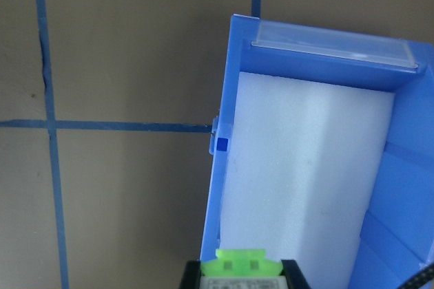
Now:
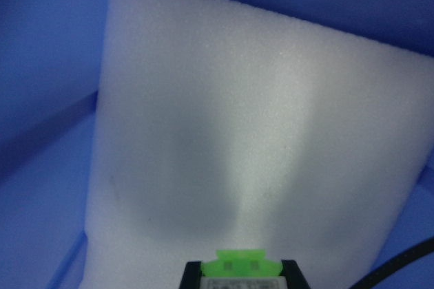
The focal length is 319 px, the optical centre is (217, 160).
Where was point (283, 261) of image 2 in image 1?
on the gripper
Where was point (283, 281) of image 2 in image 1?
on the gripper
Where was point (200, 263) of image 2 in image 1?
on the gripper
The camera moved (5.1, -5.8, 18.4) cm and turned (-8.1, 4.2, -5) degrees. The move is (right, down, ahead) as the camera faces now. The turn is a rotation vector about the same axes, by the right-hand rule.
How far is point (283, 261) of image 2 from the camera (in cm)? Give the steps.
Match in image 1: it moves with the camera, so can't triangulate
Estimated depth: about 15.5 cm
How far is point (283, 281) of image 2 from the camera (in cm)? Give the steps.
Match in image 1: it moves with the camera, so can't triangulate
Estimated depth: about 13.2 cm
